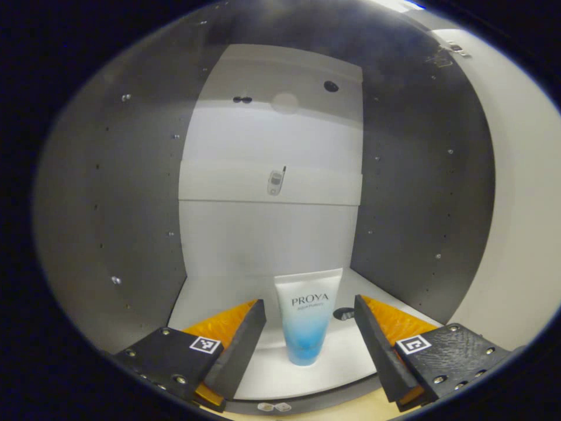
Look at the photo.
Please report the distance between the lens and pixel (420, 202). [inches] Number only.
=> 8.8
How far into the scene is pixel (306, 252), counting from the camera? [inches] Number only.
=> 14.8
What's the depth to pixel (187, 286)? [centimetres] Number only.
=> 28.9
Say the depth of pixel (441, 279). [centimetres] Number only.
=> 16.7
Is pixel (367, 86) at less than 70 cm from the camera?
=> yes
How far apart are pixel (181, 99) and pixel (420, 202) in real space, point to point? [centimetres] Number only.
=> 42.4
